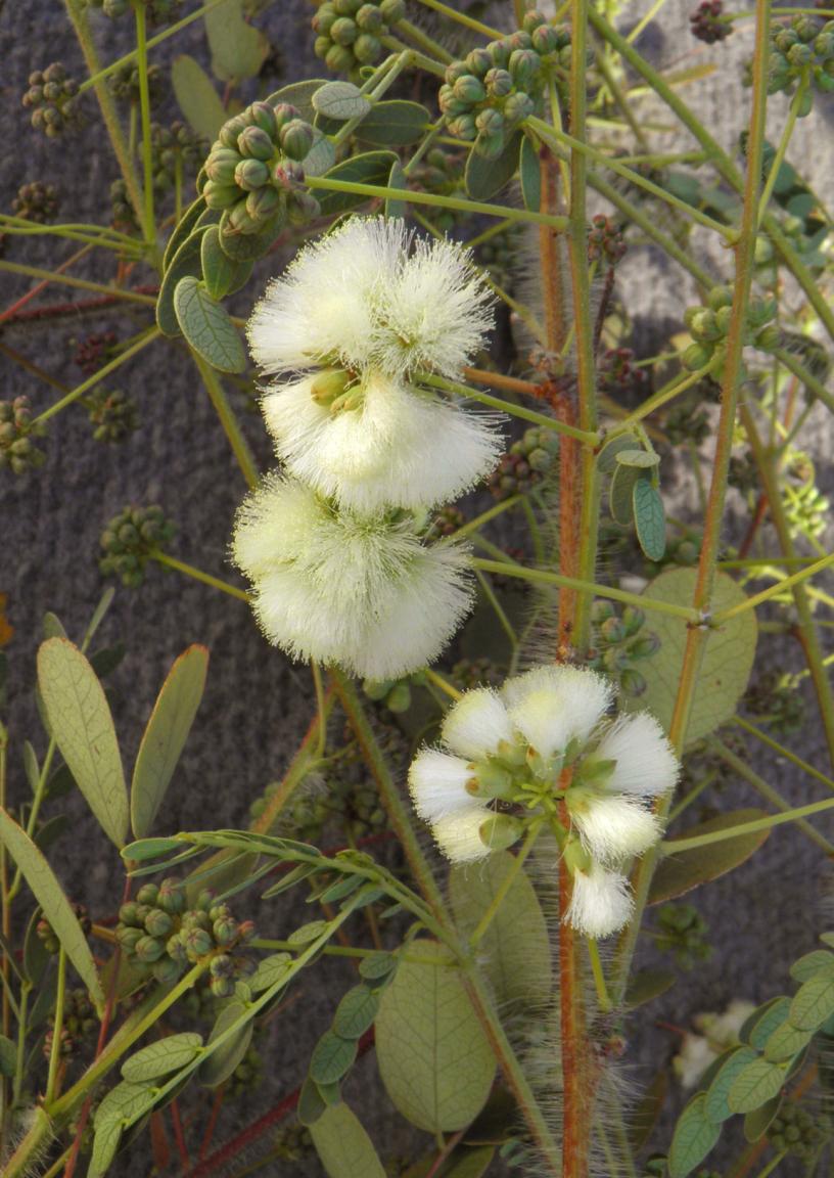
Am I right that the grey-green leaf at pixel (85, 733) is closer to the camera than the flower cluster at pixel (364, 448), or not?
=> no
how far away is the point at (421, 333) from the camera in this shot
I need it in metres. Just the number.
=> 0.28
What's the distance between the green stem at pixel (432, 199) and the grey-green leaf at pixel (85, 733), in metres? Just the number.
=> 0.12
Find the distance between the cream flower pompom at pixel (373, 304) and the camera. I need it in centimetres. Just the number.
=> 28
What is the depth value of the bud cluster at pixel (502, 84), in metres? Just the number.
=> 0.29
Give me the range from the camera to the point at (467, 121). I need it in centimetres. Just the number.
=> 30
